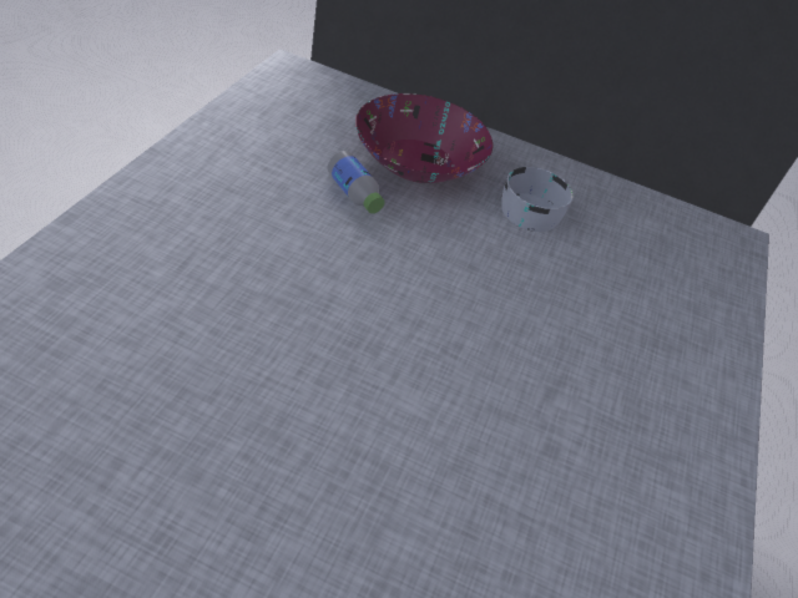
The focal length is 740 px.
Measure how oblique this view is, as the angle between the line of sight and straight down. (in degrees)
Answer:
46
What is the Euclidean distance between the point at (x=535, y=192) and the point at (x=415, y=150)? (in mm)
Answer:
219
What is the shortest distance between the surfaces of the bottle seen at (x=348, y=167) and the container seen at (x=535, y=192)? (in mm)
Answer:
200
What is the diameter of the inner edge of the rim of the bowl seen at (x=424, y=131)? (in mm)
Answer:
230
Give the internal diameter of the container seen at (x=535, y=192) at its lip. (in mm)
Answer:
104
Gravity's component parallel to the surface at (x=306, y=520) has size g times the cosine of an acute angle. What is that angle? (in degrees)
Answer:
90
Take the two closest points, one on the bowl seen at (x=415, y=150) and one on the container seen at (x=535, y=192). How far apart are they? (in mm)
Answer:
42
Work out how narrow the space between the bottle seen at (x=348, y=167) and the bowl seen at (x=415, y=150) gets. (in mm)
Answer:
23
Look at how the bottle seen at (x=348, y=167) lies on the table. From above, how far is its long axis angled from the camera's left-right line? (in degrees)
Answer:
58
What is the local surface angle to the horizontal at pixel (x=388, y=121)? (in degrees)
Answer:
44
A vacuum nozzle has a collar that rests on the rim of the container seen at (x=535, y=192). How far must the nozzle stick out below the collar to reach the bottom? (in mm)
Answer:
49
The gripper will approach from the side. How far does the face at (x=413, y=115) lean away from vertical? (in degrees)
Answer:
44
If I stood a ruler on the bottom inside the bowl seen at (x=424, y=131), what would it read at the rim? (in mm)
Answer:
58
